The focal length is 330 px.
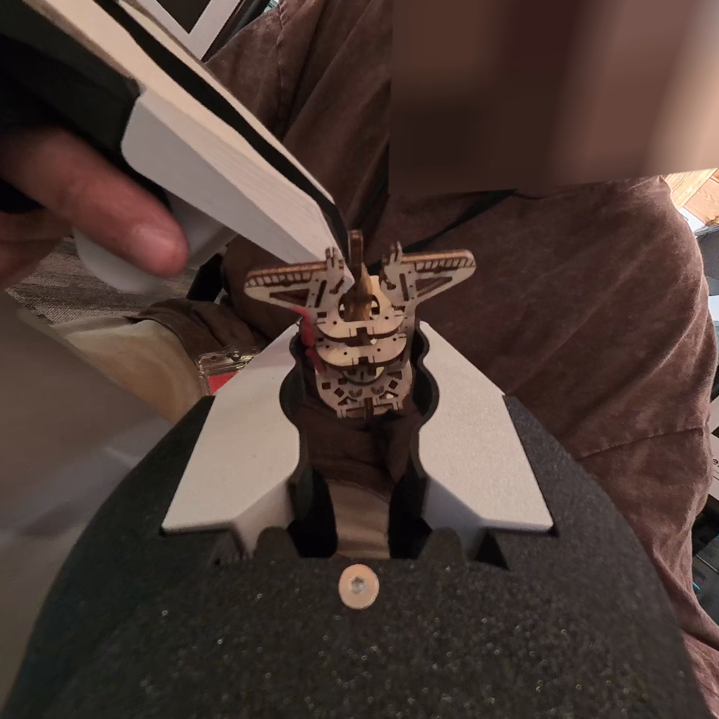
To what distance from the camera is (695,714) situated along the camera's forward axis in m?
0.041

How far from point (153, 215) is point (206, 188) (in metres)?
0.015

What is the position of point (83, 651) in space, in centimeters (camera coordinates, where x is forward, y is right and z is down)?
(4.7, -3.9, 4.2)

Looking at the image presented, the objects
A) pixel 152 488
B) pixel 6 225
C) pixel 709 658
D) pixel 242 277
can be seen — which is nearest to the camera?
pixel 152 488

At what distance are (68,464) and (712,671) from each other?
36.1cm

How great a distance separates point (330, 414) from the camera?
359mm

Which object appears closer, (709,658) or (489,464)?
(489,464)

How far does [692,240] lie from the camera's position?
252 millimetres

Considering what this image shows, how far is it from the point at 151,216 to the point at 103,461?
5.43 inches

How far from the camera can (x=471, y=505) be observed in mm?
65

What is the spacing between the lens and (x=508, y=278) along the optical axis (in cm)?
27.8

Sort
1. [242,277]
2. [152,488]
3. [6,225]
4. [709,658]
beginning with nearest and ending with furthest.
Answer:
[152,488], [6,225], [709,658], [242,277]

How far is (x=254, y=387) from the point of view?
3.81 inches

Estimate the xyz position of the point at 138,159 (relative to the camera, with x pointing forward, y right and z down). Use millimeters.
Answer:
(72, -47, -43)

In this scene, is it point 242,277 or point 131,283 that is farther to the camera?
point 242,277

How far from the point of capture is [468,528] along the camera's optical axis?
0.064 m

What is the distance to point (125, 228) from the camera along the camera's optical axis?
3.13 inches

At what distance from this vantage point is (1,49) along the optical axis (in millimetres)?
59

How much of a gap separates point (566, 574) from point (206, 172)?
0.107 m

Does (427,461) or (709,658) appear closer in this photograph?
(427,461)

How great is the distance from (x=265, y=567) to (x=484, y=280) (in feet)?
0.928

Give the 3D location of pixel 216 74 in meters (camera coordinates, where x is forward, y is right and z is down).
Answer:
(0.325, -0.139, -0.279)

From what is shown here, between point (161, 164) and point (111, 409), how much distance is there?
169mm
